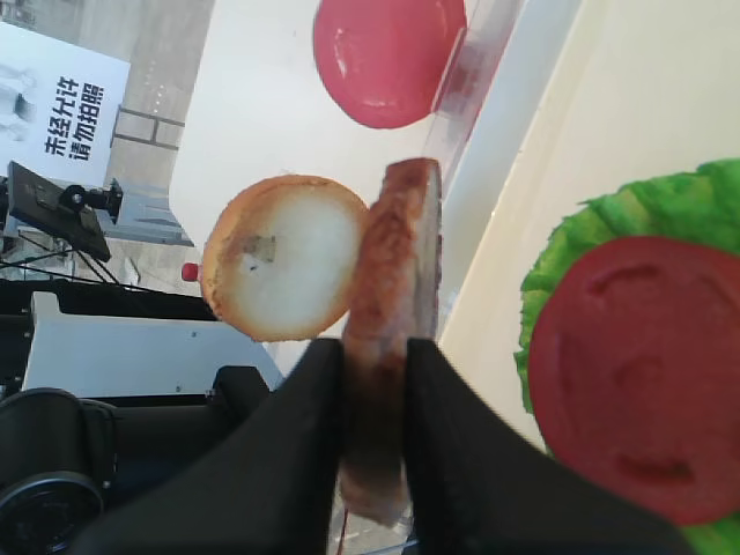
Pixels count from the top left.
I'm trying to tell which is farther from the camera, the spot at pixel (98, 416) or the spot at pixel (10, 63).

spot at pixel (10, 63)

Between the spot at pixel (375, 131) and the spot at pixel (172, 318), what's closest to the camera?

spot at pixel (375, 131)

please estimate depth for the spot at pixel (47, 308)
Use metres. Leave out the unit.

0.891

